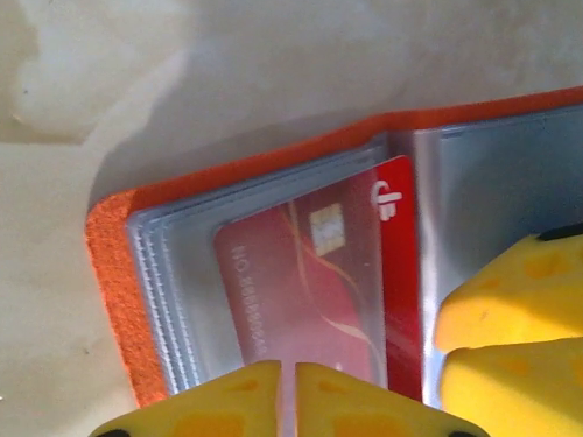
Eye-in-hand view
Input: From the camera's point of view, how much farther is the card holder at column 514, row 202 than the surface at column 12, row 9? A rough figure will do. Write numbers in words.
Output: six centimetres
Input: From the camera's point of view, how much farther is the surface at column 125, row 382 than the surface at column 64, row 30? A rough figure will do. Write numbers in words.
Output: two centimetres
Input: From the camera's point of view, how much farther is the surface at column 473, row 330 than the surface at column 70, row 103? A rough figure will do. Write numbers in words.
Output: four centimetres
Input: how far away is the card holder at column 514, row 202 from the surface at column 12, row 9
A rough figure will do. Write numbers in words.
Output: thirteen centimetres
Input: From the surface at column 64, row 30, how far is the surface at column 125, row 382? A rough figure will do. Write numbers in words.
Output: seven centimetres
Input: So how far away from us is the surface at column 128, row 15 in this picture? A rough figure will do. Write numbers in words.
Output: eight centimetres
Input: I'd like the distance from the camera to the surface at column 41, row 112. A rough figure will do. Write numbers in words.
Output: seven centimetres
